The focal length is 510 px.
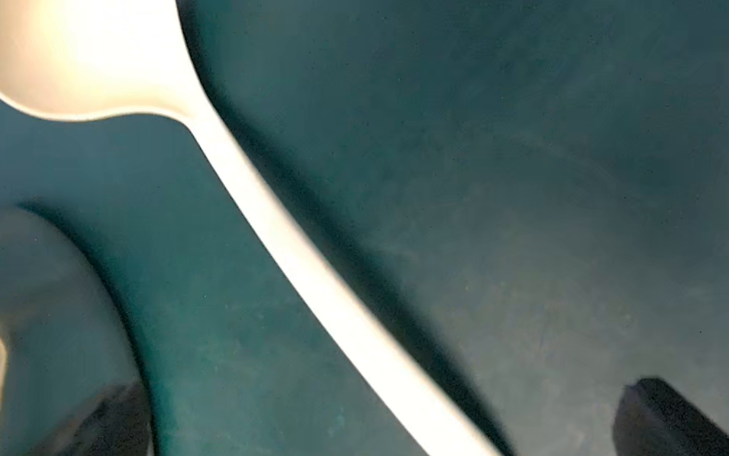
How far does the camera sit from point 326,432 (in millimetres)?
231

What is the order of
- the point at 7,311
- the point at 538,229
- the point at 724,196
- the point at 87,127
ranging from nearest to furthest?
the point at 724,196
the point at 538,229
the point at 7,311
the point at 87,127

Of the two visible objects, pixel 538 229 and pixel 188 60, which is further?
pixel 188 60

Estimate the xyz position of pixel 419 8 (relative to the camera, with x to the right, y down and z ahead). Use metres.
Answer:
(0.021, -0.077, 0.182)

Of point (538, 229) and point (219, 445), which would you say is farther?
point (219, 445)

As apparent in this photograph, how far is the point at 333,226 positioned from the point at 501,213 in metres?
0.069

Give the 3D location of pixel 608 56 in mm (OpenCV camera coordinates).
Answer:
(77, -51, 155)

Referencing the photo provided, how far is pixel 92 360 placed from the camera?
10.38 inches

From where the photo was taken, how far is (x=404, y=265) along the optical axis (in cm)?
20.1

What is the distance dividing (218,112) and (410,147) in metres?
0.098

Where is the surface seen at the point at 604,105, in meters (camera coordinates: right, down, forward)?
(0.076, -0.037, 0.158)

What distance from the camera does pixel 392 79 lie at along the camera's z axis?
0.629ft

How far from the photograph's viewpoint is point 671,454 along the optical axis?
91 mm

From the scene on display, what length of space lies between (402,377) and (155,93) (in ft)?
0.506

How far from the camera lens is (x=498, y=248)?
18.3 centimetres

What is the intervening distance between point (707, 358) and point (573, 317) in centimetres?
3.7

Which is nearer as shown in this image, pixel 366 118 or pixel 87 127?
pixel 366 118

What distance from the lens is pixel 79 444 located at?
0.282 ft

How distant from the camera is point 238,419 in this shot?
0.254 m

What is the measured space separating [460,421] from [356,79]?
0.396 feet

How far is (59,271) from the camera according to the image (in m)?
0.274

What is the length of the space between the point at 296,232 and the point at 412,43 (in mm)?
82

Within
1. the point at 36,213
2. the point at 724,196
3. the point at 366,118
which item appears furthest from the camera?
the point at 36,213
